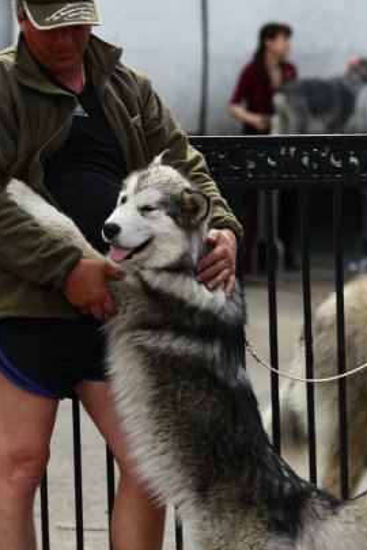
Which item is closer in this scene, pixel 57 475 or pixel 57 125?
pixel 57 125

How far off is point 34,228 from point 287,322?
11.9 m

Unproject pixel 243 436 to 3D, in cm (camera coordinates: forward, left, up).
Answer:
(757, -17, -46)

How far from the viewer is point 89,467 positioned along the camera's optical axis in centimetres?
1279

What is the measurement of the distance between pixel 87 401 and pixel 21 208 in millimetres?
786

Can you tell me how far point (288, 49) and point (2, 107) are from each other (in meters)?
17.2

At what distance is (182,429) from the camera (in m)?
7.53

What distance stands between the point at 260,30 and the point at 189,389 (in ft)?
55.1

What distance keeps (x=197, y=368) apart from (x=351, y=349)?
9.39 feet

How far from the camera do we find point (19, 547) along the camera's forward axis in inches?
305

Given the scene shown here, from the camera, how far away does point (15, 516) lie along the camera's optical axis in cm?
769

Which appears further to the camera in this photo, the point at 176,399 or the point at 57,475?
the point at 57,475

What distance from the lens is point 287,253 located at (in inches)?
934

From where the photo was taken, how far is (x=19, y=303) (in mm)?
7546

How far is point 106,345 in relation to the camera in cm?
764

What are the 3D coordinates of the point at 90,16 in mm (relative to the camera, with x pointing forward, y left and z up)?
(7485, 261, 724)

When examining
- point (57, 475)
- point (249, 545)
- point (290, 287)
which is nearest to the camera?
point (249, 545)

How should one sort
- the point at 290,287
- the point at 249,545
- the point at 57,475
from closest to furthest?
the point at 249,545 < the point at 57,475 < the point at 290,287

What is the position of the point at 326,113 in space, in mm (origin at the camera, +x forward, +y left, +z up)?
(22954, -1231, 1388)

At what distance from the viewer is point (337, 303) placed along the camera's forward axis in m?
8.65

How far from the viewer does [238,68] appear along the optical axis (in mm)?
25027

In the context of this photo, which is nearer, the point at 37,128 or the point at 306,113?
the point at 37,128

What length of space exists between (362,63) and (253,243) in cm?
185
